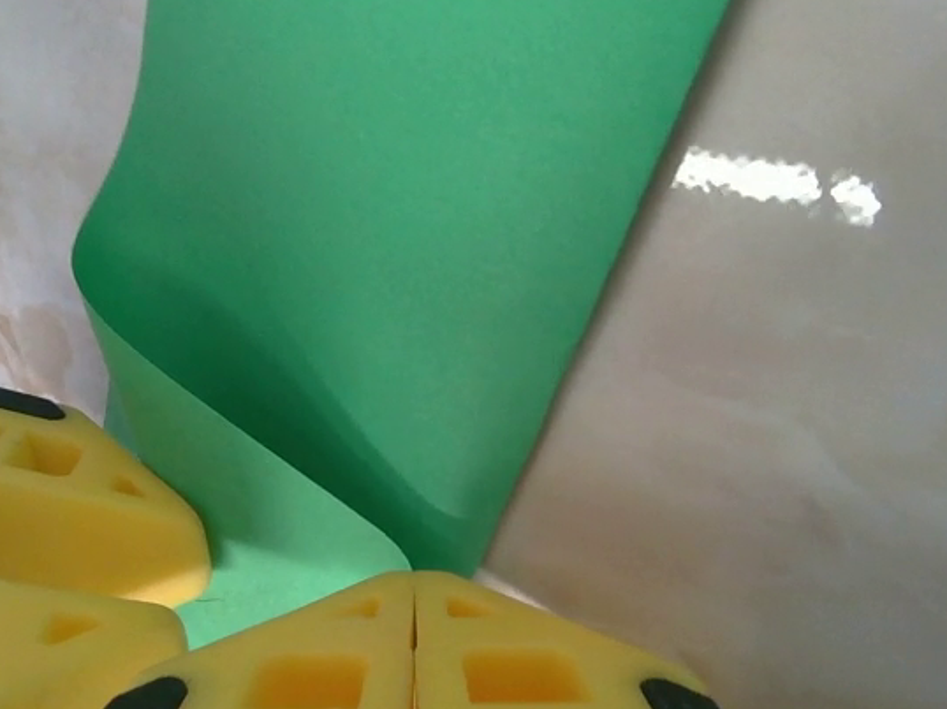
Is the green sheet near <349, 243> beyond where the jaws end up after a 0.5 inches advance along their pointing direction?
Yep.
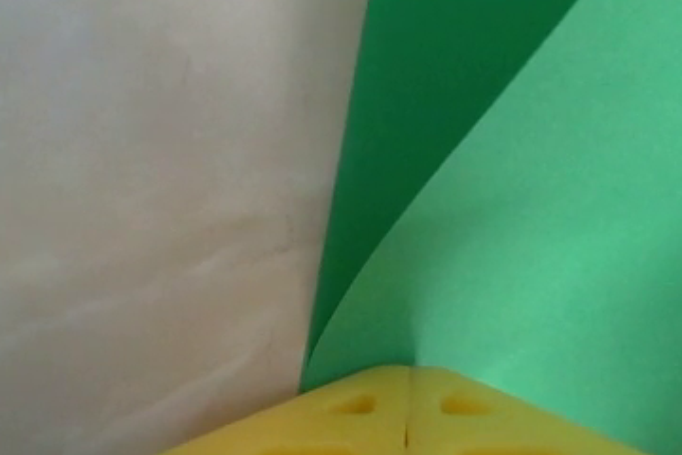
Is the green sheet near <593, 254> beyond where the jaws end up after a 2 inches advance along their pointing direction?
Nope.
